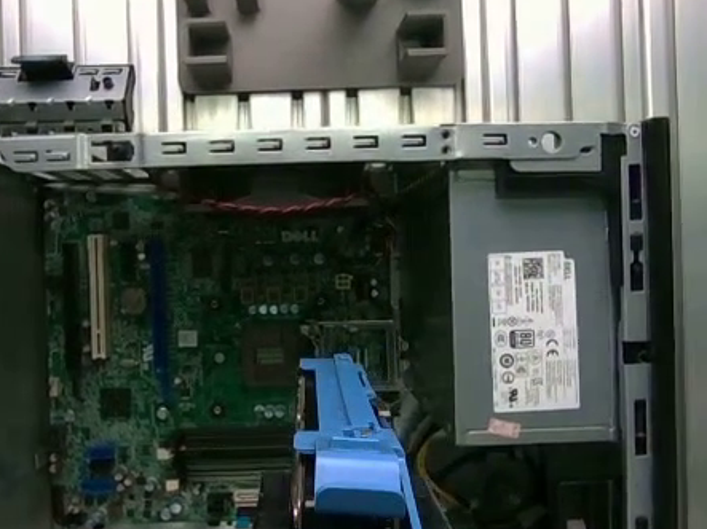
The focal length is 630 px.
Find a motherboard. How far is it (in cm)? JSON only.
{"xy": [185, 309], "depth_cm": 44.3}
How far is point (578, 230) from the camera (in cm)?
30.5
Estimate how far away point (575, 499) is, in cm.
31.0
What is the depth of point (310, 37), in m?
0.45
